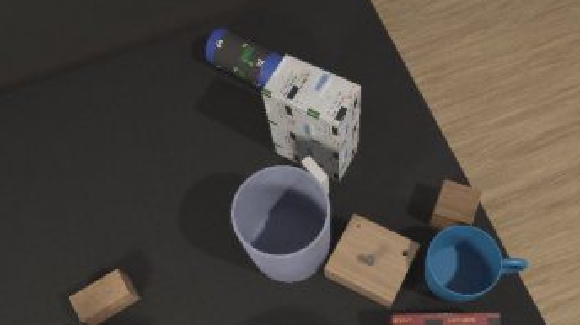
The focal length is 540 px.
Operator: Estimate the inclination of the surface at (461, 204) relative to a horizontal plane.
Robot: Approx. 0 degrees.
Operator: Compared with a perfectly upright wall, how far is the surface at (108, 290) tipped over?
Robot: Approx. 89 degrees.
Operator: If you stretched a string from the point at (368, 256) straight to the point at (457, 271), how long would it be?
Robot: Approx. 5 inches.
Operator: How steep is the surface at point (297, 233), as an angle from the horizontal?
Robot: Approx. 0 degrees.
